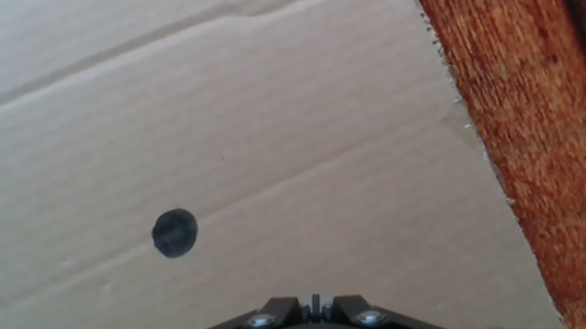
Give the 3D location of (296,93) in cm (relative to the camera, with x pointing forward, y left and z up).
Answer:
(28.0, -0.2, 3.5)

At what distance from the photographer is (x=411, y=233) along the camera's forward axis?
0.931 feet

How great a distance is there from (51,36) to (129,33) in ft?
0.12

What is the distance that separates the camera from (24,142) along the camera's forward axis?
0.906 feet

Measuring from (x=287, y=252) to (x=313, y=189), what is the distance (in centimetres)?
3.3

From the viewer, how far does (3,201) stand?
0.28 metres

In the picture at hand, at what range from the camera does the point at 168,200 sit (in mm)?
278

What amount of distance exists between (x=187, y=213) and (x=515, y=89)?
0.18 metres

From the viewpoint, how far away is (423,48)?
0.28 metres

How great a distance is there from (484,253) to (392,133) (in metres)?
0.08

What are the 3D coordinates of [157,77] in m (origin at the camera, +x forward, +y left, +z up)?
(0.278, 0.065, 0.042)

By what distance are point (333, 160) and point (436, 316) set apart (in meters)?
0.09

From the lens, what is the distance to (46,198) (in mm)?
277

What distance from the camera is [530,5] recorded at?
0.960ft

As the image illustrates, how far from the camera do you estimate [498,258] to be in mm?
287

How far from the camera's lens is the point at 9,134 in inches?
10.86

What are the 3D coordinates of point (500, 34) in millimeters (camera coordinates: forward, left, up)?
(292, -109, 68)

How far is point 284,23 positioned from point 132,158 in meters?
0.10
